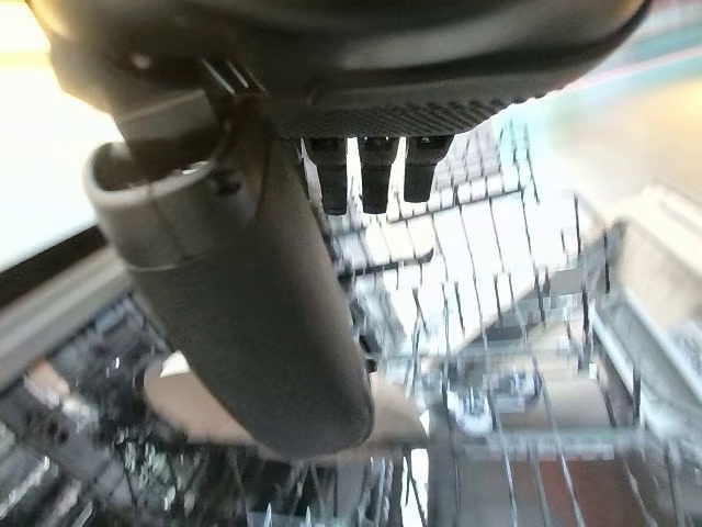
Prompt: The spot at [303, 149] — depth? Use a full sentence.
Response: The range from the camera to the spot at [303, 149] is 13.8 cm.

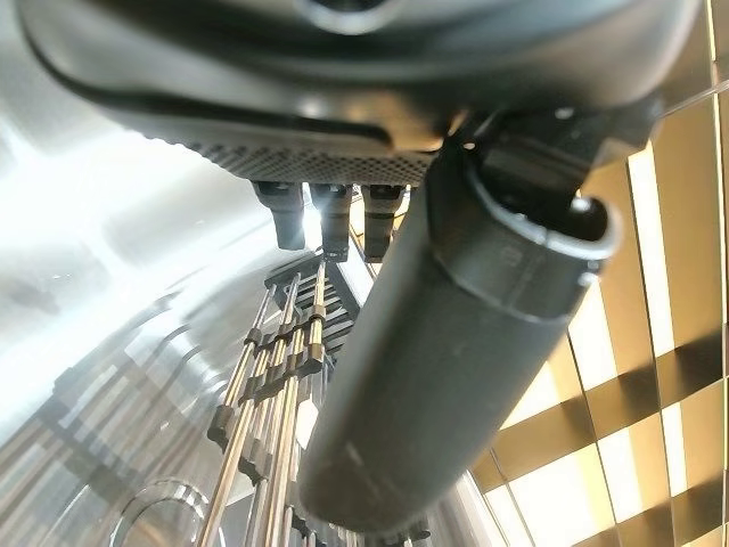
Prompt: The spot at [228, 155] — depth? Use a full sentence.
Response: The range from the camera to the spot at [228, 155] is 7.2 cm.

